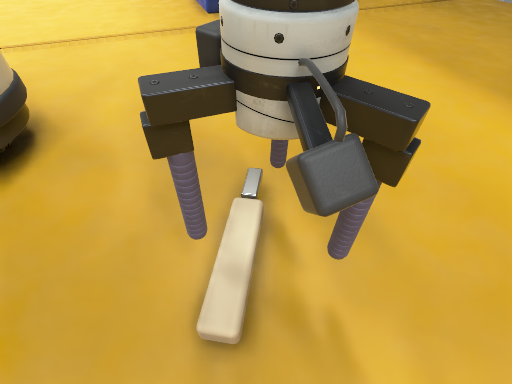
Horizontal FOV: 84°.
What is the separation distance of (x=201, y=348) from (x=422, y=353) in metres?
0.181

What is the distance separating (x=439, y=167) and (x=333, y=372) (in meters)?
0.315

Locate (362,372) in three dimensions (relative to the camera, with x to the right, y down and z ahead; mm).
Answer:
(83, 141, 222)

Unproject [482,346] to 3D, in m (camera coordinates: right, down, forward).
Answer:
(0.187, 0.128, 0.235)

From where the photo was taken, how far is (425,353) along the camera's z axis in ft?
0.758

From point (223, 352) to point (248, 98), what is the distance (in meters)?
0.201

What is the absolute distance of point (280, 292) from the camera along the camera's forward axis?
10.56 inches

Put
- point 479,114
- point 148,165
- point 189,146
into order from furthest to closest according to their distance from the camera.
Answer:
point 479,114
point 148,165
point 189,146

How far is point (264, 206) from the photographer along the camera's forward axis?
346 mm

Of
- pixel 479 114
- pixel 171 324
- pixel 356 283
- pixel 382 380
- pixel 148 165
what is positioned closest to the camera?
pixel 382 380

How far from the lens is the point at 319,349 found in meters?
0.234

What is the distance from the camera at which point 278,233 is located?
1.040 ft

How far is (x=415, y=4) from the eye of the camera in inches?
41.54

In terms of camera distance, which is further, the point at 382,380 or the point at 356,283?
the point at 356,283

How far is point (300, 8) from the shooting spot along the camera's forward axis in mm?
114

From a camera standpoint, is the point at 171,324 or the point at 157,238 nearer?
the point at 171,324

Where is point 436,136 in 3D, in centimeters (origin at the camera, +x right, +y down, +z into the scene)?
(28.6, -8.8, 44.9)

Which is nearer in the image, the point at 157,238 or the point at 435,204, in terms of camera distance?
the point at 157,238

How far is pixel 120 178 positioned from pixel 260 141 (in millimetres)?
208

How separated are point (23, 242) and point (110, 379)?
19.0 centimetres

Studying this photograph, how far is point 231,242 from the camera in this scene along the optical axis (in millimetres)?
280

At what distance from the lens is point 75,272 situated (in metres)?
0.284

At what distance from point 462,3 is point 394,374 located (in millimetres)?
1369
